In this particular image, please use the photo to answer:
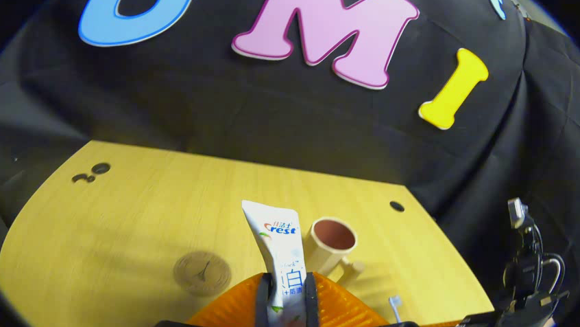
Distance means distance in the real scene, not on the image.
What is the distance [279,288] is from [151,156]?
53.3cm

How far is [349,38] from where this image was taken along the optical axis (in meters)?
0.374

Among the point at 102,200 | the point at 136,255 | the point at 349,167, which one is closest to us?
the point at 136,255

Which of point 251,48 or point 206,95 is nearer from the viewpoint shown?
point 251,48

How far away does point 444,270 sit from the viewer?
1.187 feet

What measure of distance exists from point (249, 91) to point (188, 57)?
0.154 metres

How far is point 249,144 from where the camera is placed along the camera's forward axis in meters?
0.527

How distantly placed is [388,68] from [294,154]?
0.339m

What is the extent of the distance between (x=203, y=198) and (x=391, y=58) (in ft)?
1.772

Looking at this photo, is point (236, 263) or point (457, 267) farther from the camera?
point (457, 267)

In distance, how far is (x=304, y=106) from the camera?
1.548 feet

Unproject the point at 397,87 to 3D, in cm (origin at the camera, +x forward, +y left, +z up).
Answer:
(46.3, -26.1, 21.5)

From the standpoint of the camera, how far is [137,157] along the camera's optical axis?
46.5cm

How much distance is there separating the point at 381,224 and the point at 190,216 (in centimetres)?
43.6

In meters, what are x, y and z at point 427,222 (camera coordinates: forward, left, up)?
(0.541, -0.412, -0.192)

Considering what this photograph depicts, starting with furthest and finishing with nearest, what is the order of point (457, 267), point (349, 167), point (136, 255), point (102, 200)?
point (349, 167), point (457, 267), point (102, 200), point (136, 255)

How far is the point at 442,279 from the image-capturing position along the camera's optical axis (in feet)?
1.091

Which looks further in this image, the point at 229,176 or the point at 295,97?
the point at 229,176

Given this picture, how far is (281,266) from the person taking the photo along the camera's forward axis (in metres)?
0.116

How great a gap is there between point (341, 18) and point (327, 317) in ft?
1.630

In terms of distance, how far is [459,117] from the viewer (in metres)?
0.538

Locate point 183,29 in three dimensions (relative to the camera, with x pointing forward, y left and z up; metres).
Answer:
(0.307, 0.200, 0.295)

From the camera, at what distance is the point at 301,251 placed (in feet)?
0.421
